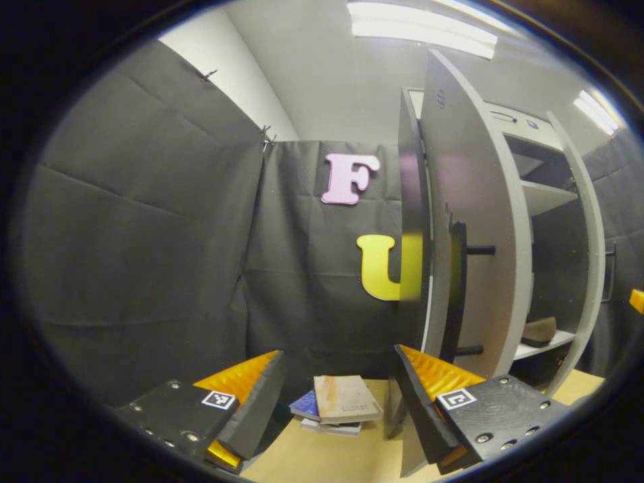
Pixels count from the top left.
what is distance of the spot at pixel (321, 234) to the camera
Answer in centimeters. A rough figure will do. Spell it out.

one hundred four centimetres

Say whether the spot at pixel (464, 188) is located less than 9.5 centimetres from the camera that shot this. True or false?

false

How far from the spot at pixel (329, 250) is the spot at pixel (231, 240), in centimeters? A rough figure will do. Spell it out.

forty-seven centimetres

Give an estimate of the distance between the spot at pixel (261, 396) and the spot at pixel (321, 234). Answer in centimeters. A rough figure will do. Spell it out.

ninety-seven centimetres

